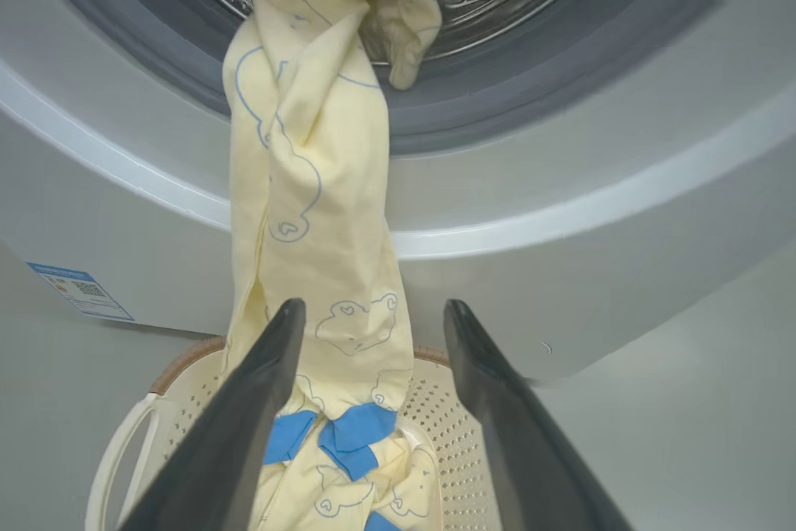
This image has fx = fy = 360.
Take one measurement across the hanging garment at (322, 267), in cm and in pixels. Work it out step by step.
Actual size ~ 11.4 cm
Endpoints: (234, 279), (396, 258)
Size in the image = sqrt((396 - 234)**2 + (279 - 258)**2) = 163 px
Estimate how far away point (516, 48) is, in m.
0.19
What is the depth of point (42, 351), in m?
0.41
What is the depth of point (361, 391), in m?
0.37
